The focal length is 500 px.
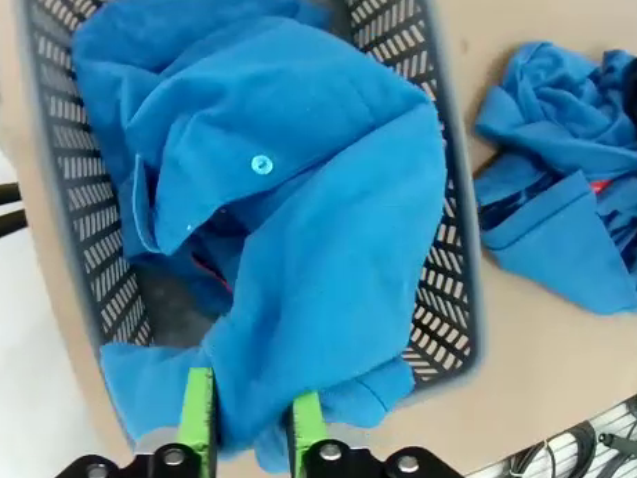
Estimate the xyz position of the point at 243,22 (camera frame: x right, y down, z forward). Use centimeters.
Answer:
(-4.5, -13.7, 29.6)

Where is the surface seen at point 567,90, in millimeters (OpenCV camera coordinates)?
(210, -125, 375)

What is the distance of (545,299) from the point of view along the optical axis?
0.448 metres

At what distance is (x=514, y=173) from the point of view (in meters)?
0.387

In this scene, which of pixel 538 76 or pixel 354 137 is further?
pixel 538 76

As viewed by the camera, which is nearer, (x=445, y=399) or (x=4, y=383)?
(x=445, y=399)

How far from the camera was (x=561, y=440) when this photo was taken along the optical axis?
673 millimetres

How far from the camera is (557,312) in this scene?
0.454 metres

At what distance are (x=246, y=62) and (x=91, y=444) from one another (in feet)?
2.573

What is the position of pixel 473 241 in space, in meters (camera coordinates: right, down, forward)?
(0.090, 0.001, 0.282)

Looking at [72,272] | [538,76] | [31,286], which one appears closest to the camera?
[72,272]

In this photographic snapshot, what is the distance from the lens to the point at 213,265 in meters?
0.344

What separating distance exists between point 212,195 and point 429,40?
0.491 feet

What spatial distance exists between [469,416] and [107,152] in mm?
392

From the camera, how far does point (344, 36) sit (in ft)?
1.184

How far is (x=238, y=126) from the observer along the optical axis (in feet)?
0.909

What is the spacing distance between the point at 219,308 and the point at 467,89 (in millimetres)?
269

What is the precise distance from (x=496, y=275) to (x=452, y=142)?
0.650 ft

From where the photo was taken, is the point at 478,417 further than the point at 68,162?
Yes

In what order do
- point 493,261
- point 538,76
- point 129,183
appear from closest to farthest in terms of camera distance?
point 129,183, point 538,76, point 493,261

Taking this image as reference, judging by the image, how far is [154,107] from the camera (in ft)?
0.845

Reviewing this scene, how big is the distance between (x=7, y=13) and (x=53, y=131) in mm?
171

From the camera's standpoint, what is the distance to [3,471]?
52.2cm
